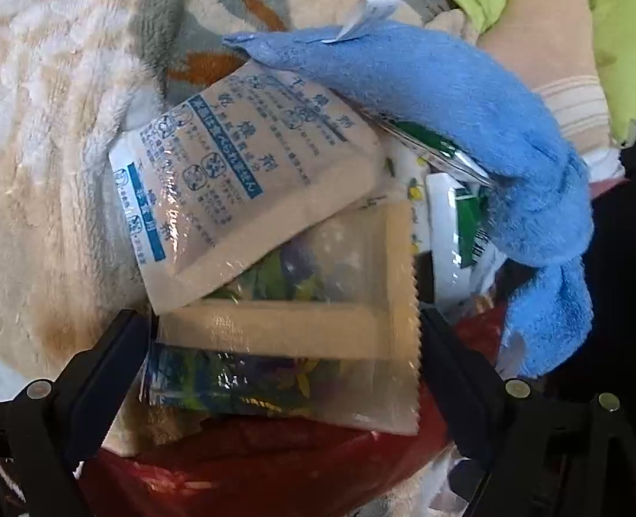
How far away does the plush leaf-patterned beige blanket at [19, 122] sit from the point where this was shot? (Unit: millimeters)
91 mm
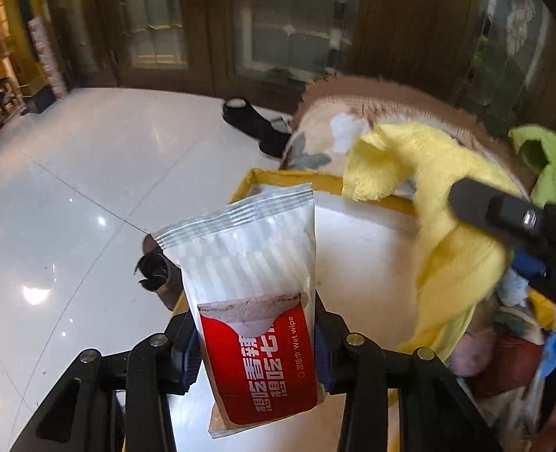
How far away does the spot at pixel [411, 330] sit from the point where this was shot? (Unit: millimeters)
169 mm
